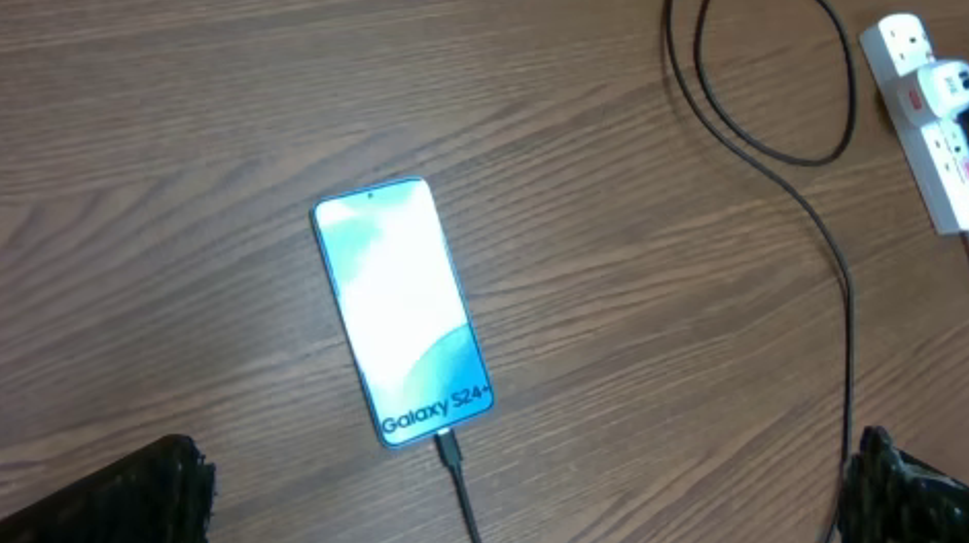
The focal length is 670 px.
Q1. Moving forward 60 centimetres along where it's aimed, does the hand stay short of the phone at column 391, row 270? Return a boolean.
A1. False

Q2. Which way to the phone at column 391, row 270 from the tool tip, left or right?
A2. Looks like left.

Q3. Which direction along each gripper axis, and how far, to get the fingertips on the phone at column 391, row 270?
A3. Go 9.1 centimetres to the left, 13.1 centimetres down and 29.7 centimetres forward.

